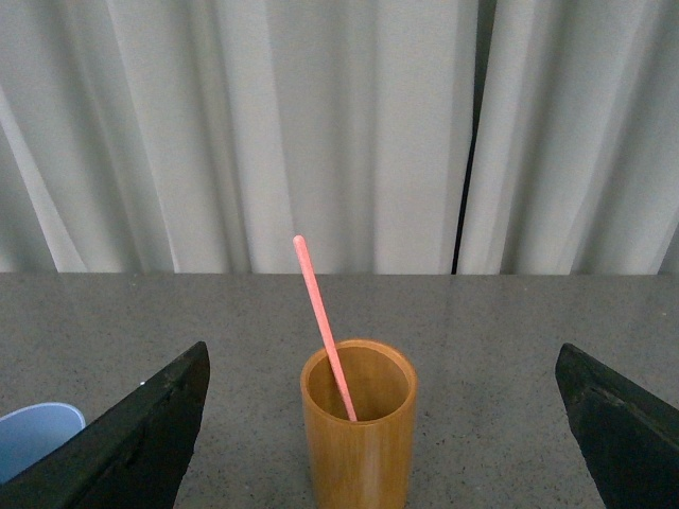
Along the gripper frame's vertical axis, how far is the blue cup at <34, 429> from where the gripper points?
down by 19.3 cm
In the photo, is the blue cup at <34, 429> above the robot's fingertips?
no
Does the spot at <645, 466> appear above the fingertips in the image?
no
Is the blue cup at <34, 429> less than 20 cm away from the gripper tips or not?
no
